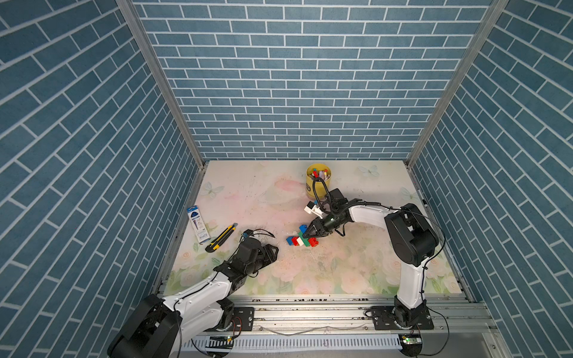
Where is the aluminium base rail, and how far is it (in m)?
(283, 322), 0.747 m
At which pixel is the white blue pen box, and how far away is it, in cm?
(200, 228), 95.9 cm
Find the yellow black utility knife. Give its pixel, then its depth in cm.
(215, 245), 90.8 cm
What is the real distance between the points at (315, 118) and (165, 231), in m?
0.839
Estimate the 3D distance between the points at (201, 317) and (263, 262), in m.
0.257
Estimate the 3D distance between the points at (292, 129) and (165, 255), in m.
0.806
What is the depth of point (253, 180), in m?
1.155
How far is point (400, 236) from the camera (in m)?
0.528
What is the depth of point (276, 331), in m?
0.738
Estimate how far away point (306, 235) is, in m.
0.865
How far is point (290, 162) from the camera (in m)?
1.256
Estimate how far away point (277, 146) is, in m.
1.182
